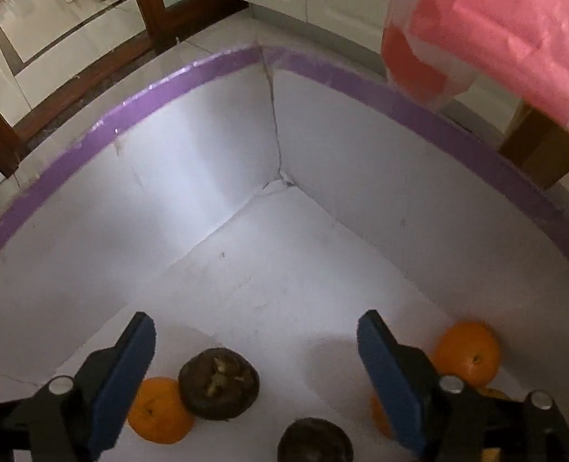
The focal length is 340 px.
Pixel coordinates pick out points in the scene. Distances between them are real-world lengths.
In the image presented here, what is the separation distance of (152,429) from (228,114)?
173mm

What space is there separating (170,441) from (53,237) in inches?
4.92

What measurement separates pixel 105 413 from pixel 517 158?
213mm

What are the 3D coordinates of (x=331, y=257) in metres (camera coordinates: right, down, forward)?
(0.030, 0.017, 0.216)

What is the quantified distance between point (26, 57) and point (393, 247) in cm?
202.1

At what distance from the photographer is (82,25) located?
130.9 cm

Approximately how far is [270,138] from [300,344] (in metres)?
0.127

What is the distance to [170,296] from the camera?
0.208m

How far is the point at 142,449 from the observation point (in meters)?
0.163

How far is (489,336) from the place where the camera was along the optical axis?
0.161 meters

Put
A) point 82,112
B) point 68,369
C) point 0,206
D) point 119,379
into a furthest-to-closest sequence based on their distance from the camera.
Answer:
1. point 82,112
2. point 0,206
3. point 68,369
4. point 119,379

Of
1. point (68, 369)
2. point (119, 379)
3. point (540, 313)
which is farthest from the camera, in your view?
point (68, 369)

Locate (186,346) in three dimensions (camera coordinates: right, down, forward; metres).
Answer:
(-0.059, 0.071, 0.193)

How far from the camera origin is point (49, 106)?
3.263ft

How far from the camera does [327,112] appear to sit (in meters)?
0.159

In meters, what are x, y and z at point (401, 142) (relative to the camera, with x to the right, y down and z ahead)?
(0.052, -0.039, 0.141)

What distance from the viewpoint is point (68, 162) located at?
0.125 m

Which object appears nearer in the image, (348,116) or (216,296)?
(348,116)

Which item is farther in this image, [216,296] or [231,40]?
[231,40]

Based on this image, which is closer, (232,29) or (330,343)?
(330,343)

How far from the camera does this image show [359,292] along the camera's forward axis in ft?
0.673

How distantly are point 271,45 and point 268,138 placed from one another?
6.8 cm

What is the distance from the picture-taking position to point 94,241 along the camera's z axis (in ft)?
0.522
